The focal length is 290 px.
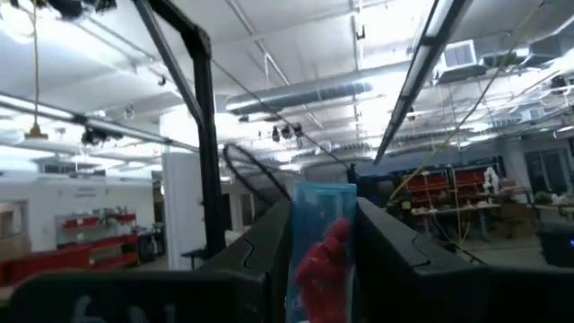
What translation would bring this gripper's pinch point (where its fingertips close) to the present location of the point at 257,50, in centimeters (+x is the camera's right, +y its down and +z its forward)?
(-35.9, -118.3, 289.0)

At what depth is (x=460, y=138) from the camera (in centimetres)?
525.3

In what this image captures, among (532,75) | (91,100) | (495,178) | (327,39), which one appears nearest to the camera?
(327,39)

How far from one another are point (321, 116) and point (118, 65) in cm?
293.4

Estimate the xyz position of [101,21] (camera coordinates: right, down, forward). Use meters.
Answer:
(-1.647, -1.231, 2.485)

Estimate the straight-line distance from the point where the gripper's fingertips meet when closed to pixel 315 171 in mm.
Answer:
5042

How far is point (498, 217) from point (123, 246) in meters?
6.39

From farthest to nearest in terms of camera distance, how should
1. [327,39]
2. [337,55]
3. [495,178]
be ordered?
[495,178] → [337,55] → [327,39]

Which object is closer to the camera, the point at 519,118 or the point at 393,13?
the point at 393,13

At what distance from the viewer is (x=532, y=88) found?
4.03 metres

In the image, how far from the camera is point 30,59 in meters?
2.74

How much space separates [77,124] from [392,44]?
396.3 centimetres

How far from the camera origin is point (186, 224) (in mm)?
4260

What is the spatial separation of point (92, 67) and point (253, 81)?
67.18 inches

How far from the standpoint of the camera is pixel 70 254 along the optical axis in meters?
3.40

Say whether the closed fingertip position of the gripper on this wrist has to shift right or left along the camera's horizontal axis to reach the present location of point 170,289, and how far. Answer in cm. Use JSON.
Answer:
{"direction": "left", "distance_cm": 2.5}

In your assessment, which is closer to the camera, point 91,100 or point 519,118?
point 91,100

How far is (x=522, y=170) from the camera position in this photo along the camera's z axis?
15.985 feet

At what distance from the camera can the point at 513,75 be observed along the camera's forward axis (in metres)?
3.89

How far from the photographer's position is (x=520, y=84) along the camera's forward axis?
4018 mm

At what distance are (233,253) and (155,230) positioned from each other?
18.488ft

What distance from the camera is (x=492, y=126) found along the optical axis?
498.7 cm

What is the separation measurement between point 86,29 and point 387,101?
3.88m

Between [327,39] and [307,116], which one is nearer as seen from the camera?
[327,39]

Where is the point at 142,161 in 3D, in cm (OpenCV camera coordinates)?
(-265.1, -1.8, 511.8)

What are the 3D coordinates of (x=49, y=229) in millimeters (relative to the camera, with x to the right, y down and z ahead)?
(-3477, 953, 4116)

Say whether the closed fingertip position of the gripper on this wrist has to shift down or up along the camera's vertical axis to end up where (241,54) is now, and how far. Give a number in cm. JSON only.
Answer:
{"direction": "up", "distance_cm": 115.5}
